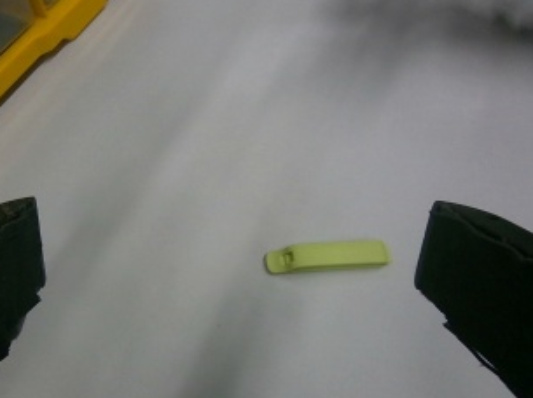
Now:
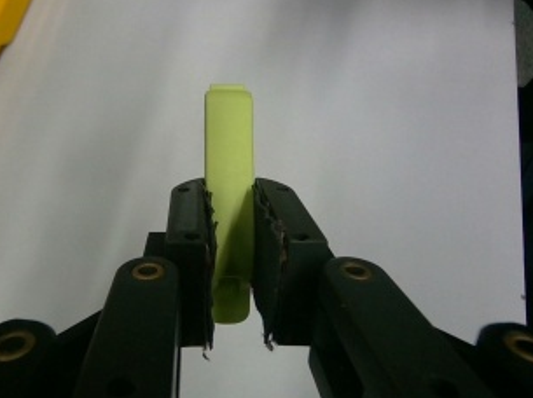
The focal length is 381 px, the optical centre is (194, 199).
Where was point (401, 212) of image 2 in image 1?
hidden
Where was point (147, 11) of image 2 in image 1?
[206, 34]
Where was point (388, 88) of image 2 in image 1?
[438, 138]
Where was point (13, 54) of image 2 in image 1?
[72, 49]
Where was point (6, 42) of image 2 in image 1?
[69, 38]
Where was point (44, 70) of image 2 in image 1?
[97, 67]
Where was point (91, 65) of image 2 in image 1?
[143, 69]
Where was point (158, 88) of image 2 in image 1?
[201, 99]
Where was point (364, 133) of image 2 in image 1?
[407, 176]
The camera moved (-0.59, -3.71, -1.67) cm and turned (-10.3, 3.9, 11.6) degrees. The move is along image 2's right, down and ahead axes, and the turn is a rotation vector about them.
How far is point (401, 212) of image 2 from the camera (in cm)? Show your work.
In image 1: hidden, so can't triangulate
Depth ~ 23.5 cm
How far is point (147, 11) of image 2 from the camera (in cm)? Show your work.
In image 1: (206, 34)
Lens distortion: small
Without the rotation = (206, 34) rotated by (10.3, -3.9, -11.6) degrees = (136, -52)
Shift in y = -52 - 11 = -63 px
Pixels from centre = -52 - 199 = -251 px
Depth = (focal length * move down - pixels from centre * move ahead) / shift = (381 * (-3.71) - (-251) * (-1.67)) / (-63) = (-1413.51 - 419.17) / (-63) = -1832.68 / (-63) = 29.1 cm
